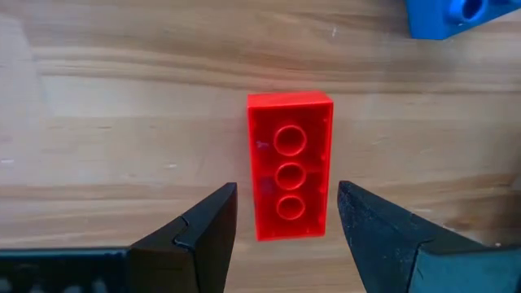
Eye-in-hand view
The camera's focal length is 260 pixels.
the blue brick located at [460, 16] separation from fingertips	3.4 inches
the red brick located at [290, 163] separation from fingertips	0.5 inches
